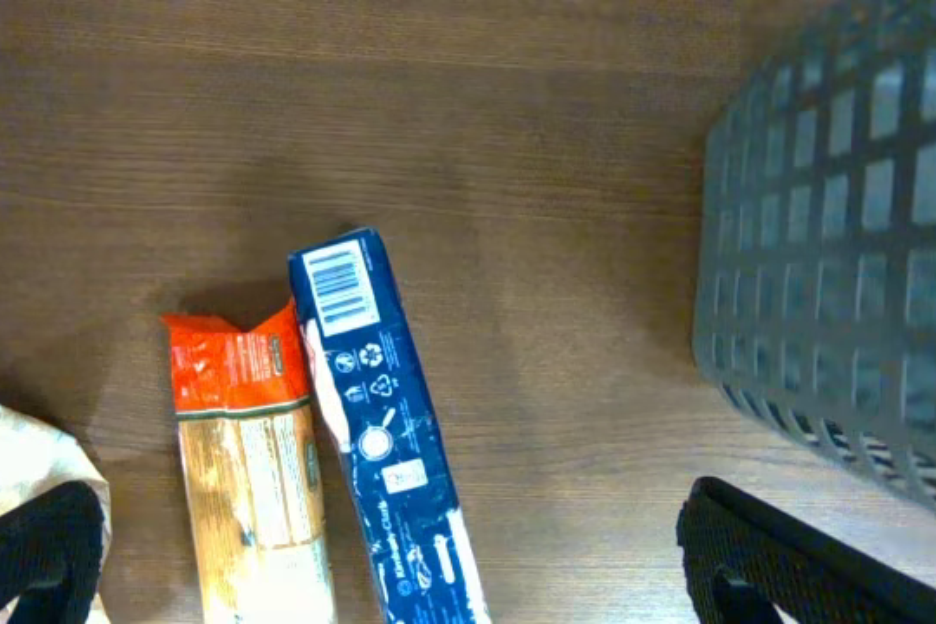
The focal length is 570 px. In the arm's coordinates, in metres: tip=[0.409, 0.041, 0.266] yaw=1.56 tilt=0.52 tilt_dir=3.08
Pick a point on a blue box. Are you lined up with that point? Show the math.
Blue box: pixel (366, 371)
Spot straight below the gripper: (394, 402)
Error right in the image ≈ -0.015 m
Error up in the image ≈ 0.016 m
Image right, in the arm's axes = (cos(yaw), sin(yaw)) = (cos(1.56), sin(1.56)) = (0.011, 1.000)
Image up, in the arm's axes = (-sin(yaw), cos(yaw)) = (-1.000, 0.011)
Move = error right × image right + error up × image up = -0.015 × (0.011, 1.000) + 0.016 × (-1.000, 0.011) = (-0.016, -0.015) m
Goal = tip + move = (0.409, 0.041) + (-0.016, -0.015) = (0.393, 0.026) m
Distance to move = √((-0.016)² + (-0.015)²) = 0.022 m
Lined up (within 0.02 m)? 0.022 ≥ 0.02, so no
